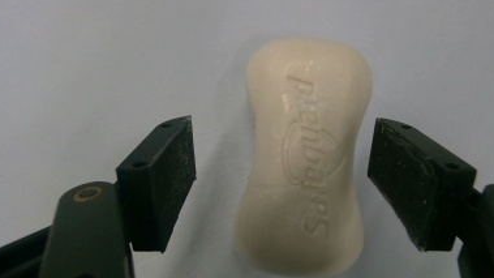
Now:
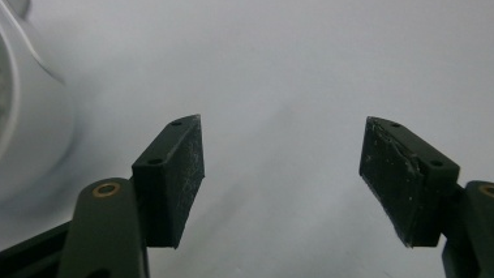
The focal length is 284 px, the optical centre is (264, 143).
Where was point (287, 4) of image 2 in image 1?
[35, 84]
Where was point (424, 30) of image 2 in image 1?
[245, 60]
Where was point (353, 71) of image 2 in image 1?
hidden
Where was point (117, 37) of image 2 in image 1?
out of view
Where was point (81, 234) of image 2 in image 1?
on the gripper
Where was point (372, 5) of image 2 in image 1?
[161, 40]
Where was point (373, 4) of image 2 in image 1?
[163, 36]
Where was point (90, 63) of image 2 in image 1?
out of view
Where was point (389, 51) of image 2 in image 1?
[196, 118]
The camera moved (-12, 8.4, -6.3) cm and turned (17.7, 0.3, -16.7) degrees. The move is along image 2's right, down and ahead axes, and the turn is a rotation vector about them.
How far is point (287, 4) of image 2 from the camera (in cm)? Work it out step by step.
In image 1: (35, 84)
Lens distortion: small
Without the rotation = (35, 84) rotated by (-17.7, -0.3, 16.7) degrees = (57, 111)
Disparity in x = 57 - 287 = -230 px
Pixels from centre = 57 - 264 = -207 px
Depth = (focal length × move right - pixels from centre × move ahead) / disparity = (284 × (-12) - (-207) × (-6.3)) / (-230) = (-3408 - 1304.1) / (-230) = -4712.1 / (-230) = 20.5 cm
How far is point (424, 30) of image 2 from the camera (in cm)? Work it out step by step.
In image 1: (245, 60)
Lens distortion: small
Without the rotation = (245, 60) rotated by (-17.7, -0.3, 16.7) degrees = (256, 147)
Disparity in x = 256 - 424 = -168 px
Pixels from centre = 256 - 264 = -8 px
Depth = (focal length × move right - pixels from centre × move ahead) / disparity = (284 × (-12) - (-8) × (-6.3)) / (-168) = (-3408 - 50.4) / (-168) = -3458.4 / (-168) = 20.6 cm
